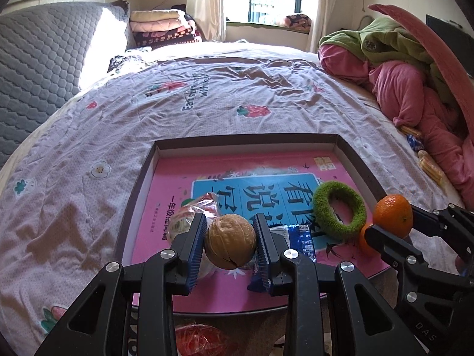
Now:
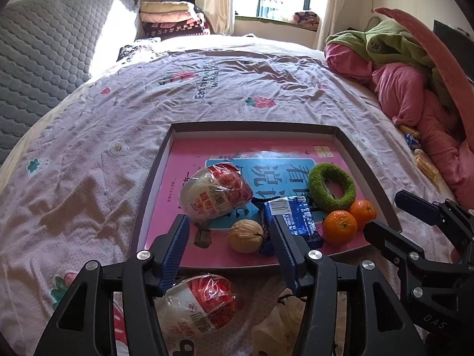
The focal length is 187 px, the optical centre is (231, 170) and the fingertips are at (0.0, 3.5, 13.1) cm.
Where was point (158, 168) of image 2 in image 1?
[139, 192]
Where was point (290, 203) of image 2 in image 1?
[290, 233]
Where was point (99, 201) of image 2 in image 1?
[81, 229]
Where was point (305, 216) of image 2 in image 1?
[306, 250]
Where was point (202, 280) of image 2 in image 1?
[186, 332]
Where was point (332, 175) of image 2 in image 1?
[339, 194]
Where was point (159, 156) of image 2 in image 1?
[140, 178]
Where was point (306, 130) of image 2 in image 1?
[304, 140]
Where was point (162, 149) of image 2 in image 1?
[144, 170]
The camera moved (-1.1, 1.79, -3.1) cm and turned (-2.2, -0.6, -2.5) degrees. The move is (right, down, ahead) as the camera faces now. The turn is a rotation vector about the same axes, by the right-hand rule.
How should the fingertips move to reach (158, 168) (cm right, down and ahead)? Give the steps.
In image 1: (139, 192)
Lens distortion: too large to triangulate
Depth: about 23.5 cm
Right of the camera: about -9.7 cm
Down from the camera: about -0.2 cm
Offset = (right, down, depth) - fingertips = (-9.7, -0.2, 23.5) - (0.0, 3.5, 13.1) = (-9.7, -3.7, 10.4) cm
Between the fingers? no
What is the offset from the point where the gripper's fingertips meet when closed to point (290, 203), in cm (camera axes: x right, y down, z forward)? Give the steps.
In image 1: (290, 233)
Lens distortion: too large to triangulate
Depth: about 18.8 cm
Right of the camera: about 6.2 cm
Down from the camera: about 3.5 cm
Offset = (right, down, depth) - fingertips = (6.2, 3.5, 18.8) - (0.0, 3.5, 13.1) = (6.2, 0.0, 5.7) cm
Between the fingers? no
